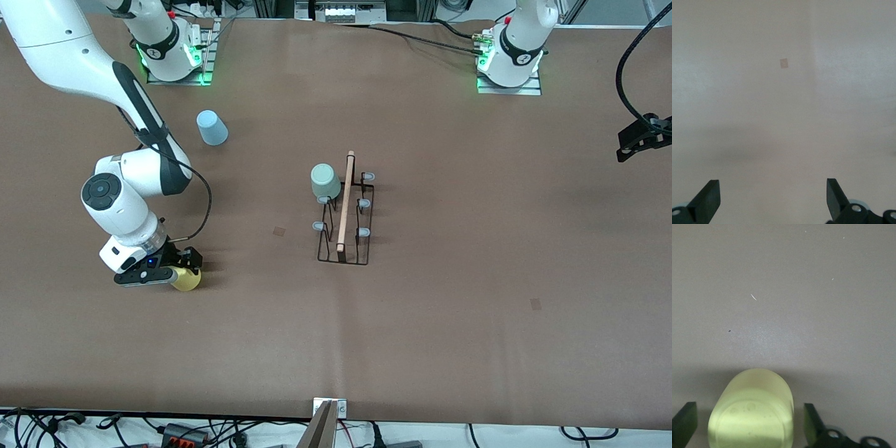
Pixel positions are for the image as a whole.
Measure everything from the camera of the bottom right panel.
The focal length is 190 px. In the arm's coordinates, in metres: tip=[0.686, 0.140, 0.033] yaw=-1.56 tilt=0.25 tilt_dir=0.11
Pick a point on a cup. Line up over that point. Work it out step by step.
Cup: at (751, 414)
Spot straight below the gripper: (752, 408)
Offset right in the image ≈ 0.004 m
Offset up in the image ≈ 0.007 m, ignoring height (the point only appears below the landing spot because of the viewpoint)
Image right, in the arm's axes = (cos(yaw), sin(yaw)) = (cos(-1.56), sin(-1.56)) = (0.011, -1.000)
Image up, in the arm's axes = (-sin(yaw), cos(yaw)) = (1.000, 0.011)
Move = offset right × image right + offset up × image up = 0.004 × (0.011, -1.000) + 0.007 × (1.000, 0.011) = (0.007, -0.004) m
Goal = tip + move = (0.686, 0.140) + (0.007, -0.004) = (0.693, 0.136) m
Distance to move = √(0.007² + (-0.004)²) = 0.008 m
Already lined up (within 0.02 m)? 0.008 < 0.02, so yes
